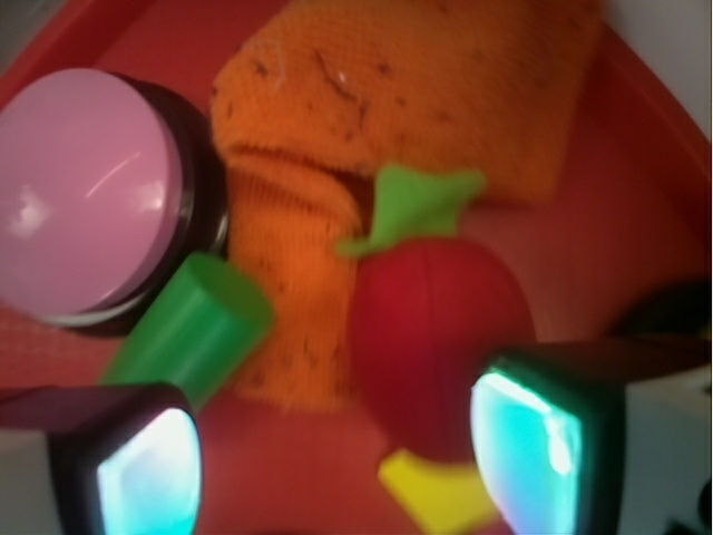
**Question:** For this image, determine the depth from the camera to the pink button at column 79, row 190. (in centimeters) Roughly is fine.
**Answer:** around 9 cm

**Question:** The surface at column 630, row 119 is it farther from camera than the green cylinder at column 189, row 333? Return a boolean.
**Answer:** true

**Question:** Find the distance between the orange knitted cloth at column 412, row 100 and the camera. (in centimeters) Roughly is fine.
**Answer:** around 9 cm

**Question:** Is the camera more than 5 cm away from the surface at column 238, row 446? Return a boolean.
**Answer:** true

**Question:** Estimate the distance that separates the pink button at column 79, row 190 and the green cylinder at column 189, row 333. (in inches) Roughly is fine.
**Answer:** around 2 in

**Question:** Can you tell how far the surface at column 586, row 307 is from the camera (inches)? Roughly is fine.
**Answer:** around 4 in

